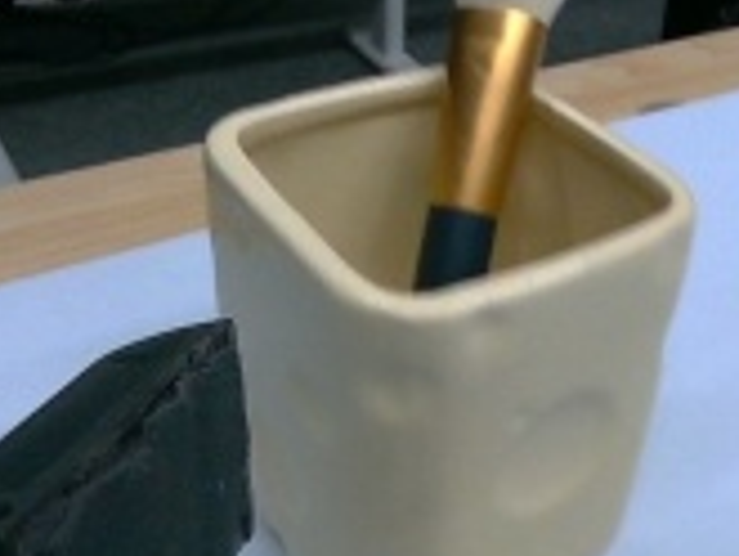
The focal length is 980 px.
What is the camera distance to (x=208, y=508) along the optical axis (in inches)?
3.53

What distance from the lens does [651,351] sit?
0.670ft

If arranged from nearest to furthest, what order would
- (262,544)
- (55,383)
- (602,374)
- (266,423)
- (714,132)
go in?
(602,374), (266,423), (262,544), (55,383), (714,132)

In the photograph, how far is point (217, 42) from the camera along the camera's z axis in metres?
2.028

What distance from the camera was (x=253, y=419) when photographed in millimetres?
235

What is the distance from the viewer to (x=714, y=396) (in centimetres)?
30.8

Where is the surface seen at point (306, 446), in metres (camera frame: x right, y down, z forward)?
(-0.012, 0.035, 0.207)

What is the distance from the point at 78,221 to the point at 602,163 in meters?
0.264

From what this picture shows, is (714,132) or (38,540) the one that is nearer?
(38,540)

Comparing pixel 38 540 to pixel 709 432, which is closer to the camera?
pixel 38 540

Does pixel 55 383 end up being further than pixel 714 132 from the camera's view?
No

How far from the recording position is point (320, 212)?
0.237 metres

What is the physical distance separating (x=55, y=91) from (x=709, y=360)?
1.694m

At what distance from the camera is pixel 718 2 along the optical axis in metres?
1.543

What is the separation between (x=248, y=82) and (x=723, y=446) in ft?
5.534

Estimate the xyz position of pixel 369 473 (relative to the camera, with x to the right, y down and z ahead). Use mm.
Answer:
(0, 38, 190)

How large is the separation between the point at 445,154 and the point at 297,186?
34 mm

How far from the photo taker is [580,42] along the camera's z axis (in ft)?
6.910

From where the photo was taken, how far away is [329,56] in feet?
6.556

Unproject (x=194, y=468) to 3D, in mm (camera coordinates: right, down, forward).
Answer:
(-15, 17, 88)

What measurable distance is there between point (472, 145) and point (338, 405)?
0.070 meters

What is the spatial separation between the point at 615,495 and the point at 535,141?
0.292 ft

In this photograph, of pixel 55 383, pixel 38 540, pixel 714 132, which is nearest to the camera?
pixel 38 540
